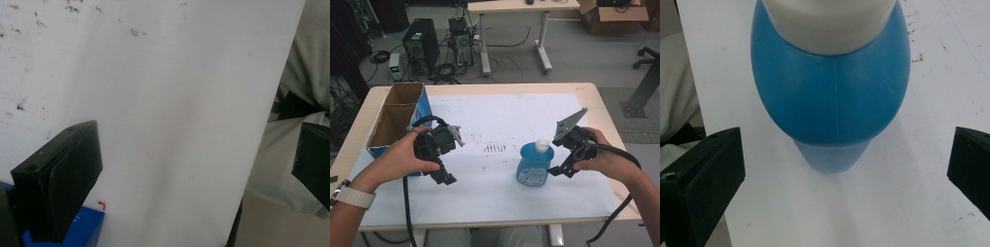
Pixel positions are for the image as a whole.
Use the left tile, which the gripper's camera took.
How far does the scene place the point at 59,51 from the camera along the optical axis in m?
0.237

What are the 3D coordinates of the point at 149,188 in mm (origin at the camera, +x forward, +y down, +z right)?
(245, 71, -16)

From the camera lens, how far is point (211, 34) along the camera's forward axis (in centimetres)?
23.2

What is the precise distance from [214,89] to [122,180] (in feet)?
0.456

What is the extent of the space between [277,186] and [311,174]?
0.331 meters

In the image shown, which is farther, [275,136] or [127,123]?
[275,136]

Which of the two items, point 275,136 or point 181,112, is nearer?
point 181,112

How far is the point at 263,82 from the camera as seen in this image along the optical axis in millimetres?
234

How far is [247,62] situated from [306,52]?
199 mm

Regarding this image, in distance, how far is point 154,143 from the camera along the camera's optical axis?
241 mm

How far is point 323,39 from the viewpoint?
34.6 centimetres

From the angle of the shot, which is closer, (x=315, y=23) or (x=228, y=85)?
(x=228, y=85)

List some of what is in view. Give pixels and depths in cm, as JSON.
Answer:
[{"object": "bare white sheet", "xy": [163, 103], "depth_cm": 23.8}, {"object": "blue box", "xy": [80, 226], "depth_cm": 21.7}]

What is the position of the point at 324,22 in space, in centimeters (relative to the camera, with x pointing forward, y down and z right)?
(34.3, -16.3, 25.5)

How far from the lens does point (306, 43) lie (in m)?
0.354

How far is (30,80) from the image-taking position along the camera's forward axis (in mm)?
240

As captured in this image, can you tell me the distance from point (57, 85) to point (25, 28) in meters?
0.067

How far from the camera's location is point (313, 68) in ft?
1.205
